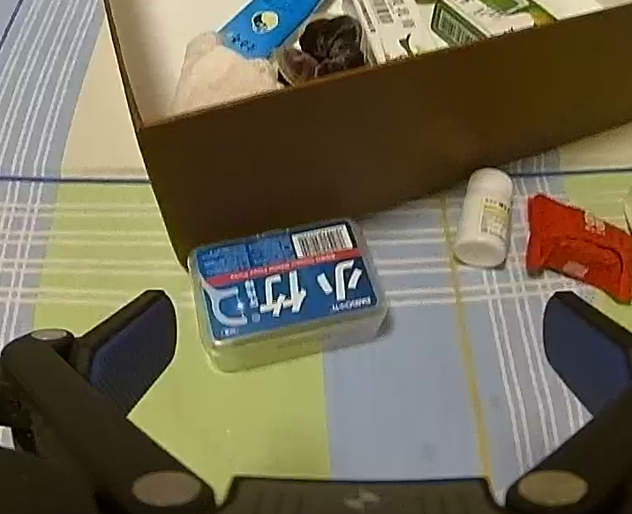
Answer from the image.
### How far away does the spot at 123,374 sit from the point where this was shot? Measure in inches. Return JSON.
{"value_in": 4.5}

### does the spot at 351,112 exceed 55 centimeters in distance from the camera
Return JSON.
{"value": false}

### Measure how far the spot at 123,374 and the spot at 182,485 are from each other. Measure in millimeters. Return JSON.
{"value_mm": 50}

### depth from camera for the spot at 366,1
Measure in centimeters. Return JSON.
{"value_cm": 37.8}

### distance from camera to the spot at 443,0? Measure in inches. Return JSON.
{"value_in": 14.8}

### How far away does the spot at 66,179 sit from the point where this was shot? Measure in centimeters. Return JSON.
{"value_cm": 34.6}

